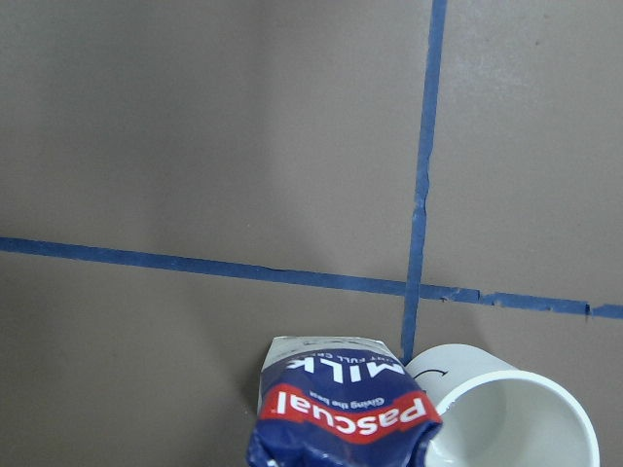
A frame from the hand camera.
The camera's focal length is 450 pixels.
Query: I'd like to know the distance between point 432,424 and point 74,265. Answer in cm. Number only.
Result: 25.2
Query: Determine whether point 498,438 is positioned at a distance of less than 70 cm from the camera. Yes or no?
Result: yes
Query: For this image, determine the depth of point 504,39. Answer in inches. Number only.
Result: 12.6
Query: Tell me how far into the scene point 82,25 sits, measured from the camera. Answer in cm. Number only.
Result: 31.2
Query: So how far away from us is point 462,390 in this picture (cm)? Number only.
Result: 23.6
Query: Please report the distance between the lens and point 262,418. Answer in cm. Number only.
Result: 18.1
